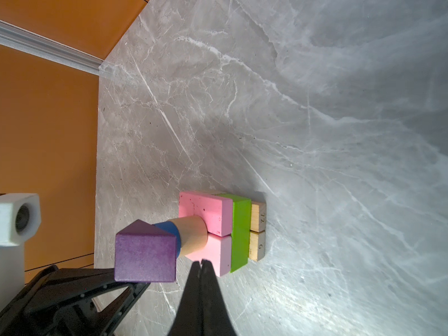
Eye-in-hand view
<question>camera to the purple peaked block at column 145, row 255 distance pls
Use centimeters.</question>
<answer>From the lens, the purple peaked block at column 145, row 255 is about 12.1cm away.</answer>
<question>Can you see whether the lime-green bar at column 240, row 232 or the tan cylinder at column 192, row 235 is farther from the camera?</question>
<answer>Of the lime-green bar at column 240, row 232 and the tan cylinder at column 192, row 235, the more remote from the camera is the lime-green bar.</answer>
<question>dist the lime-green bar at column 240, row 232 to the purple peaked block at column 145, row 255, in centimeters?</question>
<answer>A string stretched from the lime-green bar at column 240, row 232 to the purple peaked block at column 145, row 255 would measure 8.9cm.</answer>
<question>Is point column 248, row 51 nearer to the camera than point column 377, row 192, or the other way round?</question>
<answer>Checking point column 377, row 192 against point column 248, row 51, the one with less depth is point column 377, row 192.</answer>
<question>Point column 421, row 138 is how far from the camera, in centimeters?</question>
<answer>The distance between the camera and point column 421, row 138 comes out to 13.4cm.</answer>
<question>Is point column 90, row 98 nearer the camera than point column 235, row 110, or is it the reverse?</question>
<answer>Measured from the camera, the closer of point column 90, row 98 and point column 235, row 110 is point column 235, row 110.</answer>
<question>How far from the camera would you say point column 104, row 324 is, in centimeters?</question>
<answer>Point column 104, row 324 sits 14.5cm from the camera.</answer>
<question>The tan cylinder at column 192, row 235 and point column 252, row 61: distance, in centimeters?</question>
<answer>The vector from the tan cylinder at column 192, row 235 to point column 252, row 61 has a length of 18.2cm.</answer>
